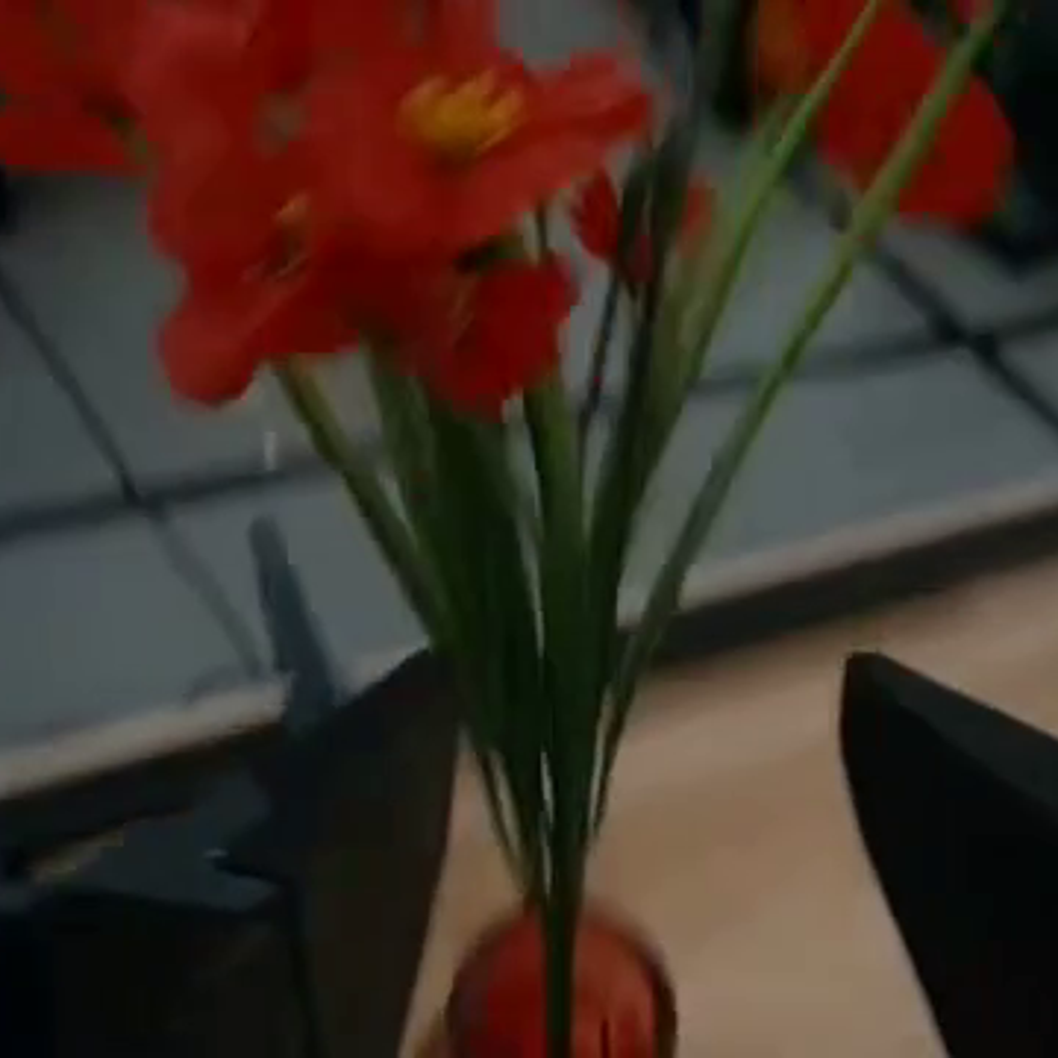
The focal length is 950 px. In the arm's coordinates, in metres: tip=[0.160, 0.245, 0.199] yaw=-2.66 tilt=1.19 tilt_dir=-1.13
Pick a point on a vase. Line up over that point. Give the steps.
Vase: pixel (624, 997)
Going straight down, the gripper lands at: (582, 1018)
Error right in the image ≈ 0.008 m
Error up in the image ≈ 0.005 m
Image right, in the arm's axes = (cos(yaw), sin(yaw)) = (cos(-2.66), sin(-2.66)) = (-0.886, -0.463)
Image up, in the arm's axes = (-sin(yaw), cos(yaw)) = (0.463, -0.886)
Move = error right × image right + error up × image up = 0.008 × (-0.886, -0.463) + 0.005 × (0.463, -0.886) = (-0.005, -0.008) m
New position = tip + move = (0.160, 0.245) + (-0.005, -0.008) = (0.155, 0.237) m
Distance to move = √((-0.005)² + (-0.008)²) = 0.009 m
Lined up before moving (within 0.02 m)? 0.009 < 0.02, so yes
